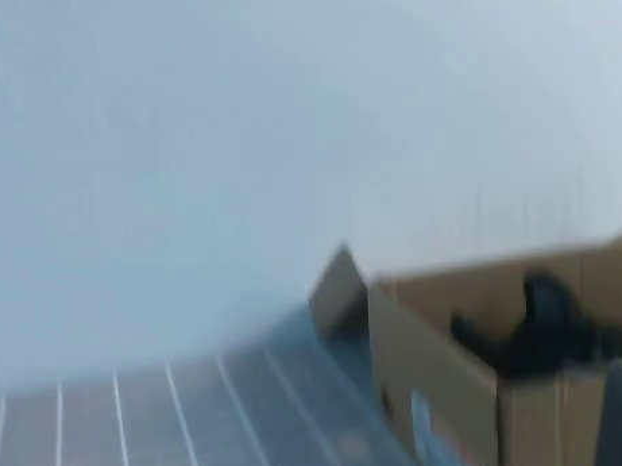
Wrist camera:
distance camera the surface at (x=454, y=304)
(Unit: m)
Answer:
About 0.640 m.
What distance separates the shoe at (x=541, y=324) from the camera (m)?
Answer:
About 0.580 m.
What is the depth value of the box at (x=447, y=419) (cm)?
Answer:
About 49.9 cm.
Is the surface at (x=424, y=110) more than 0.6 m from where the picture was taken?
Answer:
Yes.
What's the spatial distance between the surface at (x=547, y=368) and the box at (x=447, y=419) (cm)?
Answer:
About 10.6 cm.
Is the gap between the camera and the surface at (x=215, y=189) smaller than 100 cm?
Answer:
Yes.
